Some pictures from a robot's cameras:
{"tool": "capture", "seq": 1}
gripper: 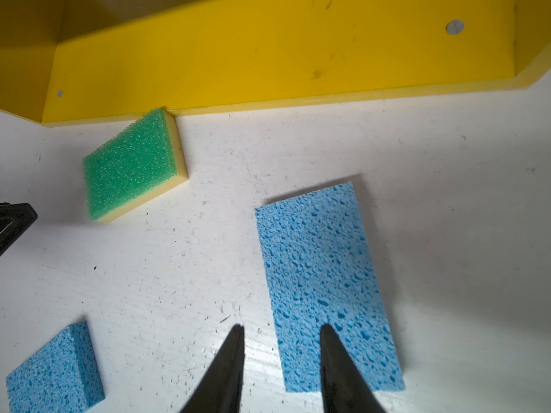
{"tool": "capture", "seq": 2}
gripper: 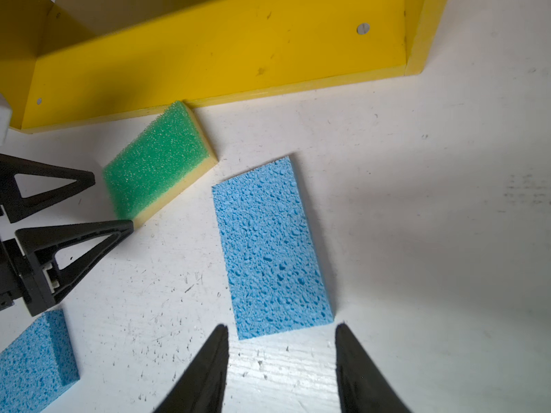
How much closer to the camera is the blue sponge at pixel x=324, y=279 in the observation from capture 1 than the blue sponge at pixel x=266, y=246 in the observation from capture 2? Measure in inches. 1.1 in.
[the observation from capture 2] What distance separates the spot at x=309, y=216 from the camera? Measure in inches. 7.4 in.
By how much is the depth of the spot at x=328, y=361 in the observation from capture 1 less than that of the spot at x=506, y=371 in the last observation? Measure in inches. 2.3 in.
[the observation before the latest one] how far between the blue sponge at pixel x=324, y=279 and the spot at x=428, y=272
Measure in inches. 2.6 in.
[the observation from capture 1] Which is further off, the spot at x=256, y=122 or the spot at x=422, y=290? The spot at x=256, y=122.
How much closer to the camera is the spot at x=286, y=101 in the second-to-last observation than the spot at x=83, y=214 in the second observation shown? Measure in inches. 3.8 in.
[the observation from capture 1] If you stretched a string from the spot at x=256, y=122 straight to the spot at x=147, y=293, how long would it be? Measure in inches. 7.2 in.
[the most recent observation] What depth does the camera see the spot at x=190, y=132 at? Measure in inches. 8.7 in.
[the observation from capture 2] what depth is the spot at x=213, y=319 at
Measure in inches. 8.0 in.
